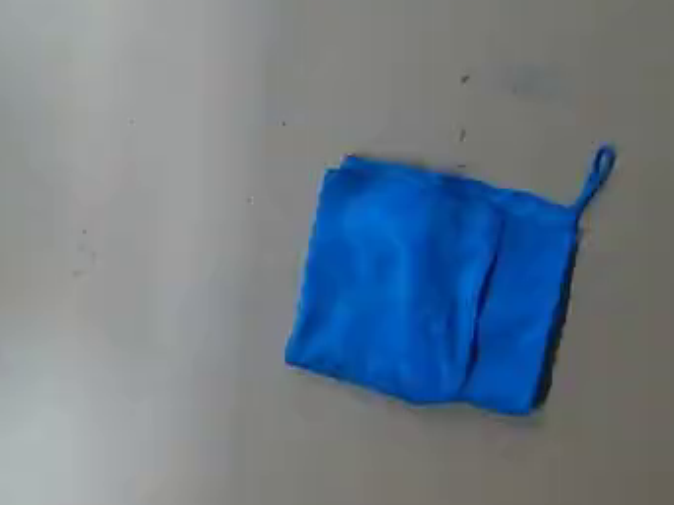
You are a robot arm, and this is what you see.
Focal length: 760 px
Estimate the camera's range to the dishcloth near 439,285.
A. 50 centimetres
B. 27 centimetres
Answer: A
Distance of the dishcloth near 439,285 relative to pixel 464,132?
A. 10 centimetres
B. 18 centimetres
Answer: A
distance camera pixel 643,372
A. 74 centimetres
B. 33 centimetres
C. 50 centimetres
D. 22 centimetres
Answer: C
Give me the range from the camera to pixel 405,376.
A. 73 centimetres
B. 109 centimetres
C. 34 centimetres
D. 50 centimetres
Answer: D
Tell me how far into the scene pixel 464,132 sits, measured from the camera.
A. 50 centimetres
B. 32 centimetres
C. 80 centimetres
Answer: A
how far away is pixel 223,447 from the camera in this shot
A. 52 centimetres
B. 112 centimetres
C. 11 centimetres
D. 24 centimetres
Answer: A
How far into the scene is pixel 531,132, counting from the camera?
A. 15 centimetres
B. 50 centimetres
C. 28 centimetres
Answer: B
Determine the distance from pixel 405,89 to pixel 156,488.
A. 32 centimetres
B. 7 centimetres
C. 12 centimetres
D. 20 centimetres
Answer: A
